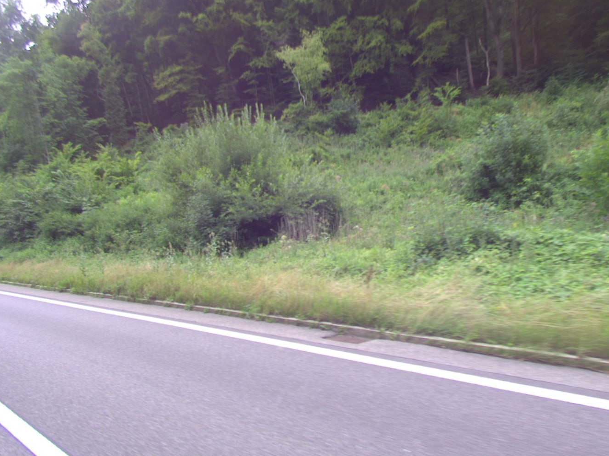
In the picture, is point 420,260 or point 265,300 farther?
point 420,260

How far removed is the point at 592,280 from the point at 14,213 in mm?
37193

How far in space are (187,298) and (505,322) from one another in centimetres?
807

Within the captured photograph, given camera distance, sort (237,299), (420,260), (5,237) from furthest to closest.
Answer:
(5,237), (420,260), (237,299)

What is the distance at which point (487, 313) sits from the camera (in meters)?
6.77

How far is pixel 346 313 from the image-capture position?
811cm

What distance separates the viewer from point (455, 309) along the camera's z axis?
24.0 feet

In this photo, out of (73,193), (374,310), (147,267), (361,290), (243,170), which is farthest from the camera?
(73,193)

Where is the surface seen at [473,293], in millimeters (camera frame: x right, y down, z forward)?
(3006, 1133, 7971)

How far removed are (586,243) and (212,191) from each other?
52.1 ft

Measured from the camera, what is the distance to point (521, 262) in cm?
925

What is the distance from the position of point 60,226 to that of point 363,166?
2390 centimetres

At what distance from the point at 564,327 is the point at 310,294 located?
4.95 m

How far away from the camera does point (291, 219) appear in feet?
68.8

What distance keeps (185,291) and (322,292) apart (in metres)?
4.43

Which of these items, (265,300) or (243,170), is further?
(243,170)

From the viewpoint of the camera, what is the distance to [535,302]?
22.6 feet

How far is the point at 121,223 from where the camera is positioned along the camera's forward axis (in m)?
26.0

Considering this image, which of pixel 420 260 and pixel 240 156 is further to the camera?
pixel 240 156

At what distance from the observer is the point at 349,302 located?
27.4ft

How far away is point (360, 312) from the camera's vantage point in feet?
26.7

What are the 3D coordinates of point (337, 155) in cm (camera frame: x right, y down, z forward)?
(295, -610, 3998)

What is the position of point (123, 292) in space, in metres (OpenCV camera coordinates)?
(-5.59, 1.95, 14.46)
